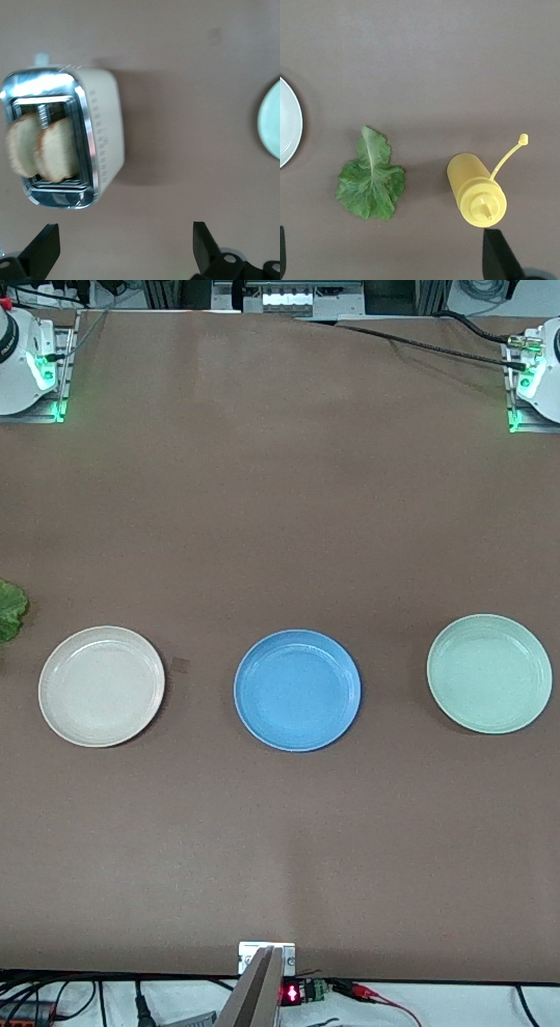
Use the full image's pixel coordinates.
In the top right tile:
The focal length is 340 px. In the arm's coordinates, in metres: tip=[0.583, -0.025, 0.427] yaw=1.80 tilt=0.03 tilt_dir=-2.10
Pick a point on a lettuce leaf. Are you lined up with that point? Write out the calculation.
Lettuce leaf: pixel (370, 188)
Spot straight below the gripper: (406, 125)
Gap right in the image ≈ -0.062 m
Gap up in the image ≈ -0.109 m
Image right, in the arm's axes = (cos(yaw), sin(yaw)) = (cos(1.80), sin(1.80)) = (-0.227, 0.974)
Image up, in the arm's axes = (-sin(yaw), cos(yaw)) = (-0.974, -0.227)
Move = gap right × image right + gap up × image up = -0.062 × (-0.227, 0.974) + (-0.109) × (-0.974, -0.227) = (0.120, -0.036) m
Goal = tip + move = (0.583, -0.025) + (0.120, -0.036) = (0.703, -0.061) m
Length of the move = √(0.120² + (-0.036)²) = 0.125 m
Lined up (within 0.02 m)? 0.125 ≥ 0.02, so no
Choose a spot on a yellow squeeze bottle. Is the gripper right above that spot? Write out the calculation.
Yellow squeeze bottle: pixel (475, 198)
Spot straight below the gripper: (406, 125)
Gap right in the image ≈ 0.092 m
Gap up in the image ≈ -0.075 m
Image right, in the arm's axes = (cos(yaw), sin(yaw)) = (cos(1.80), sin(1.80)) = (-0.227, 0.974)
Image up, in the arm's axes = (-sin(yaw), cos(yaw)) = (-0.974, -0.227)
Move = gap right × image right + gap up × image up = 0.092 × (-0.227, 0.974) + (-0.075) × (-0.974, -0.227) = (0.052, 0.107) m
Goal = tip + move = (0.583, -0.025) + (0.052, 0.107) = (0.635, 0.082) m
Length of the move = √(0.052² + 0.107²) = 0.119 m
Lined up (within 0.02 m)? 0.119 ≥ 0.02, so no
